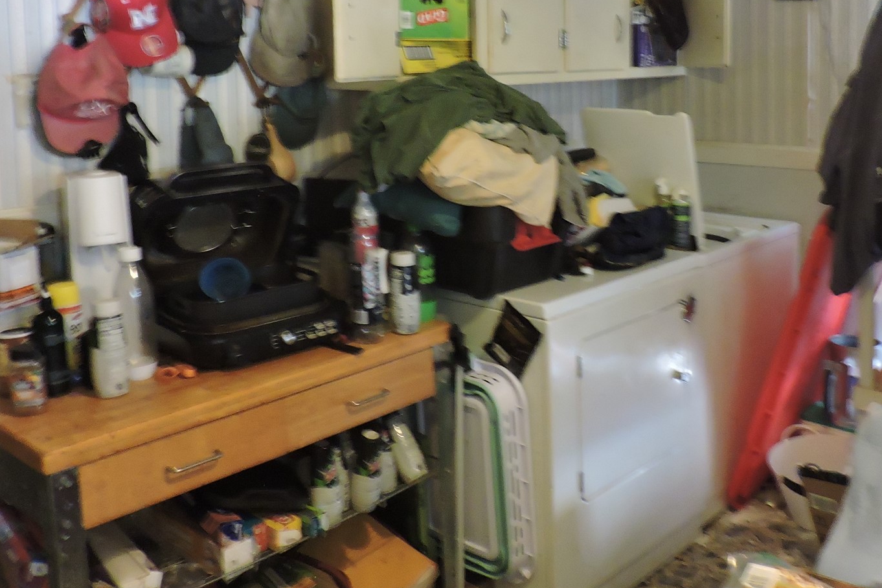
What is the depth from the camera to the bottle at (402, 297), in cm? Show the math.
Edge pixels: (403, 249), (405, 334)
Physical size parallel to the image plane ≈ 21.0 cm
Size in pixels = √((405 − 403)² + (334 − 249)²) = 85 px
Focal length ≈ 920 px
Distance from the camera = focal length × physical size ÷ size in pixels = 920 × 21.0 ÷ 85 = 227.3 cm
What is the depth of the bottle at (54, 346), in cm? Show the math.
Edge pixels: (43, 296), (59, 396)
Physical size parallel to the image plane ≈ 20.3 cm
Size in pixels = √((59 − 43)² + (396 − 296)²) = 101 px
Distance from the camera = focal length × physical size ÷ size in pixels = 920 × 20.3 ÷ 101 = 184.9 cm
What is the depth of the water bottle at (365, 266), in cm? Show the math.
Edge pixels: (360, 189), (368, 341)
Physical size parallel to the image plane ≈ 35.7 cm
Size in pixels = √((368 − 360)² + (341 − 189)²) = 152 px
Distance from the camera = focal length × physical size ÷ size in pixels = 920 × 35.7 ÷ 152 = 216.1 cm
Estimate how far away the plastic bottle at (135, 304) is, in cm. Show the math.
Edge pixels: (124, 245), (148, 378)
Physical size parallel to the image plane ≈ 29.2 cm
Size in pixels = √((148 − 124)² + (378 − 245)²) = 135 px
Distance from the camera = focal length × physical size ÷ size in pixels = 920 × 29.2 ÷ 135 = 199.0 cm
